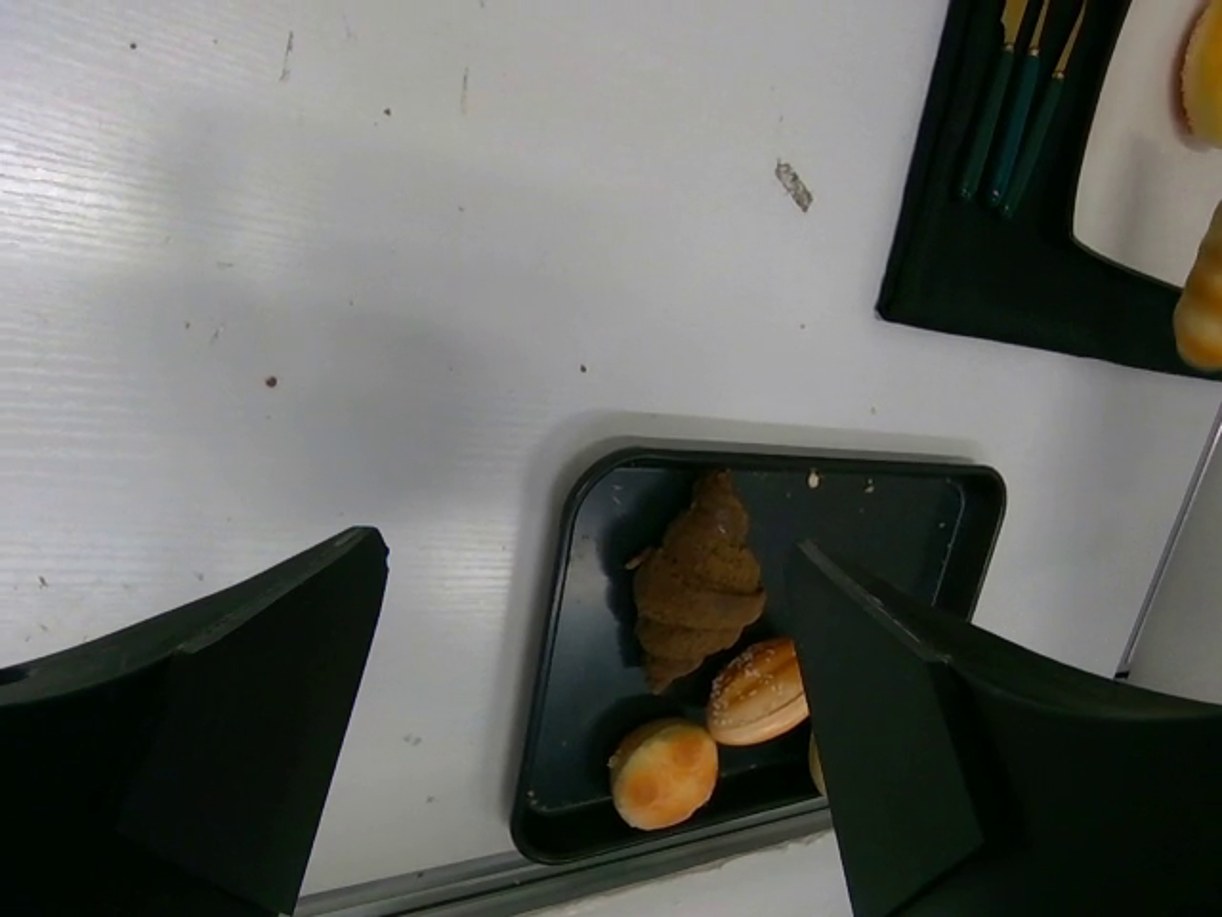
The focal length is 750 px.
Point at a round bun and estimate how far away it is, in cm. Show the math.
Position in the image: (663, 768)
Edges: (612, 784), (716, 763)
Span in pixels = sqrt((716 - 612)^2 + (784 - 763)^2) = 106 px
Actual span: about 6.2 cm
Distance from the camera = focal length * actual span / span in pixels = 750 * 6.2 / 106 = 43.9 cm
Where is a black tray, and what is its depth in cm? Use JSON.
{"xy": [919, 524], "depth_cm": 50.9}
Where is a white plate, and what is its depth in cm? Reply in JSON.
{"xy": [1148, 186], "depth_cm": 49.7}
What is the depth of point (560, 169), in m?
0.32
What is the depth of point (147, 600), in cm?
28.9
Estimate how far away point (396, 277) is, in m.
0.30
